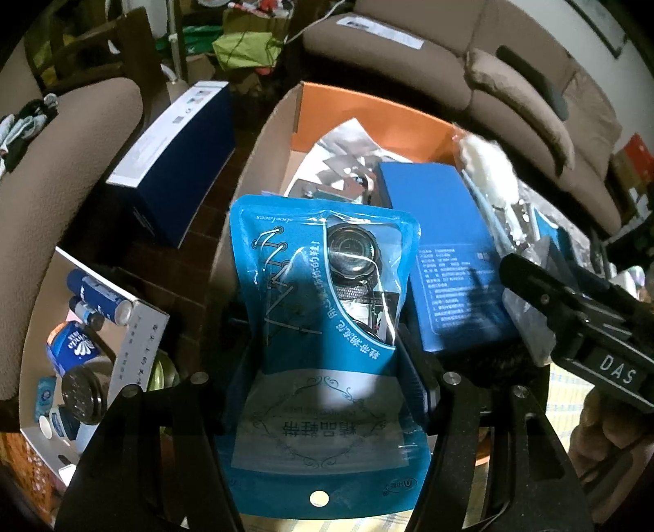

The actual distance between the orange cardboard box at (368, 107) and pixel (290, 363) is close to 23.5 centimeters.
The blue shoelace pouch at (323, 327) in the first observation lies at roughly 9.9 centimeters from the camera.
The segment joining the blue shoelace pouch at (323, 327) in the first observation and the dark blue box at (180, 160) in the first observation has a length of 57.6 centimeters.
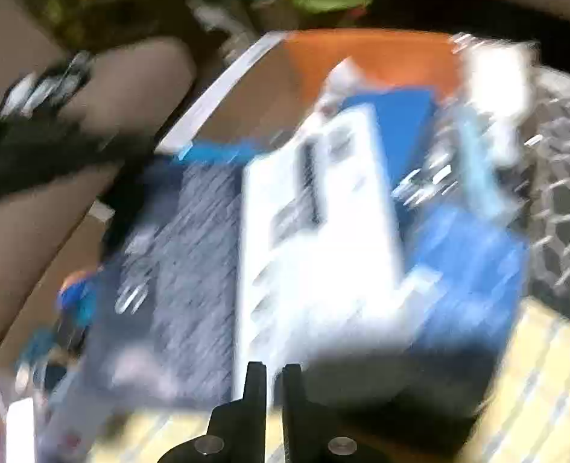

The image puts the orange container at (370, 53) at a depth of 30.8 centimeters.
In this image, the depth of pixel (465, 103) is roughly 21.6 centimeters.
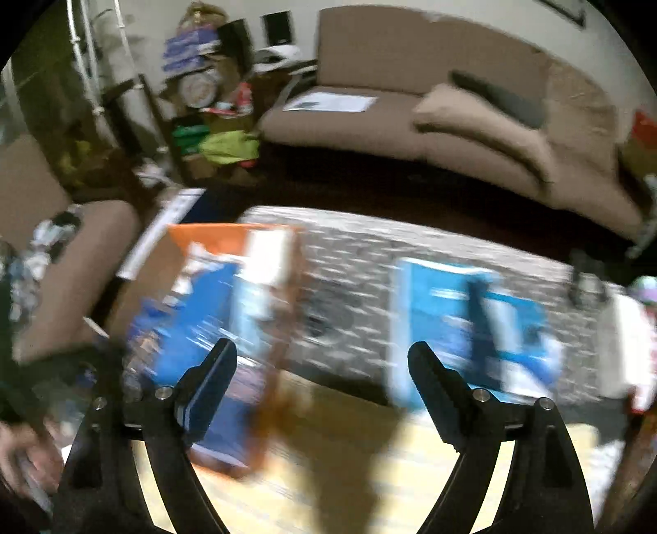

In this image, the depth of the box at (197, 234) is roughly 35.4 centimeters.
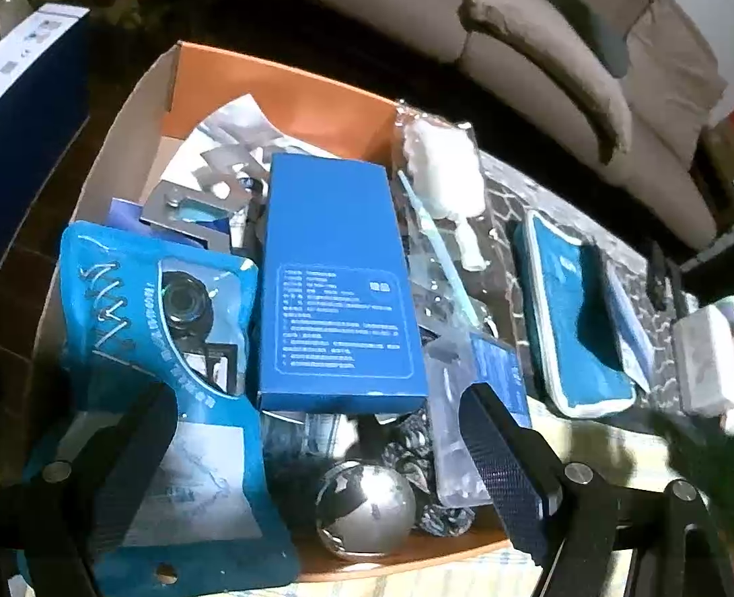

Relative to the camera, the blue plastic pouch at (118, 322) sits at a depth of 14.2 centimeters.
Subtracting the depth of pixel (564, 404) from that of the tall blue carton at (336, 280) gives -14.6 centimeters.
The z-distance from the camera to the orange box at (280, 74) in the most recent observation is 25.5 centimeters.
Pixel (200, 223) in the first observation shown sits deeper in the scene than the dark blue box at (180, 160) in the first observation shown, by 16.8 centimeters.
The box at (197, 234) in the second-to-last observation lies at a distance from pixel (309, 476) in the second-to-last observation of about 36.7 centimeters.
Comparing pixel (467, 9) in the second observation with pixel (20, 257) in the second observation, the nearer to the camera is pixel (20, 257) in the second observation.
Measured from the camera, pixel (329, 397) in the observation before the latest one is 27.9 centimeters away.
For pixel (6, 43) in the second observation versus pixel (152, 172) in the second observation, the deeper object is pixel (6, 43) in the second observation.
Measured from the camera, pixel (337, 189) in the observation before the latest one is 102.8 centimeters away.
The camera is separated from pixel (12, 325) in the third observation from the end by 54.1 centimeters.
